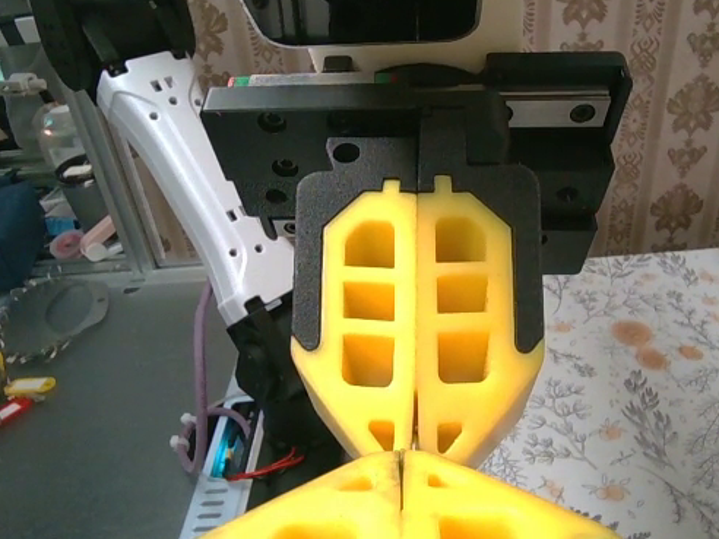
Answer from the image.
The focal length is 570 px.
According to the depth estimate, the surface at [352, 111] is 5.2 inches from the camera.
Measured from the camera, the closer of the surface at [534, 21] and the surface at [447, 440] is the surface at [447, 440].
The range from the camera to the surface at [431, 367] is 4.4 inches.
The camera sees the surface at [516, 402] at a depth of 4.4 inches.
